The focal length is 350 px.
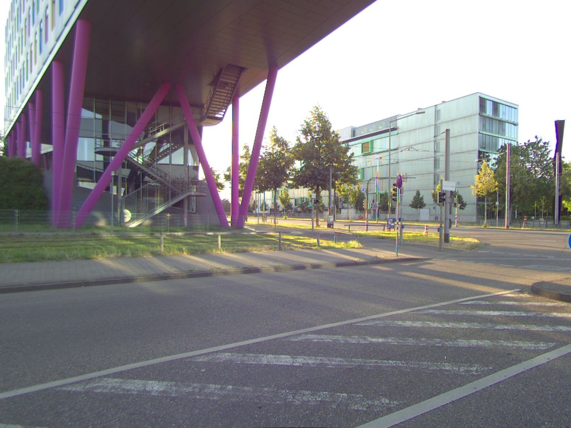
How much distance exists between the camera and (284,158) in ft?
156

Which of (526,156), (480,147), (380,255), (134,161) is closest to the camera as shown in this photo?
(380,255)

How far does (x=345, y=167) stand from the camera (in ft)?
126

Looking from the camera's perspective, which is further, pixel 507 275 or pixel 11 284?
pixel 507 275

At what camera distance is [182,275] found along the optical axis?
9.08 m

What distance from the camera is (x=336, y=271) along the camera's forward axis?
989 centimetres

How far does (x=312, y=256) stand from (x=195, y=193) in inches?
959

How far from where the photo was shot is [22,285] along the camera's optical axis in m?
7.47

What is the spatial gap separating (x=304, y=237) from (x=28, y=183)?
25.9 meters

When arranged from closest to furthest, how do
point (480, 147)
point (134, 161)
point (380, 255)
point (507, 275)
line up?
point (507, 275), point (380, 255), point (134, 161), point (480, 147)

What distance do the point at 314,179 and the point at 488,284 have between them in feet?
99.2

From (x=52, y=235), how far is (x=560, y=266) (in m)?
23.2

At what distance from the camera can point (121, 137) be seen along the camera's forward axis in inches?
1194

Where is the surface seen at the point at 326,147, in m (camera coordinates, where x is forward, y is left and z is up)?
(38.00, -4.47, 6.92)

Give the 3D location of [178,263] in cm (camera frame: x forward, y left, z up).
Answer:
(1042, 314, -138)

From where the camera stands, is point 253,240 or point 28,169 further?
point 28,169

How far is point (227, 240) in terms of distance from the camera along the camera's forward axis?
18.9 m

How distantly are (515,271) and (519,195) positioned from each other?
2333 inches

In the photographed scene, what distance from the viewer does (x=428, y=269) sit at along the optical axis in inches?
410

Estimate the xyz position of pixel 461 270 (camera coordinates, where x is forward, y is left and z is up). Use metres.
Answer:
(10.06, -5.14, -1.59)

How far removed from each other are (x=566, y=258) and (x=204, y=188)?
27.8 meters

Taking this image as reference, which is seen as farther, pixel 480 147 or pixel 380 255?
pixel 480 147

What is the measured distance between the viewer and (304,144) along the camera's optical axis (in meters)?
37.0
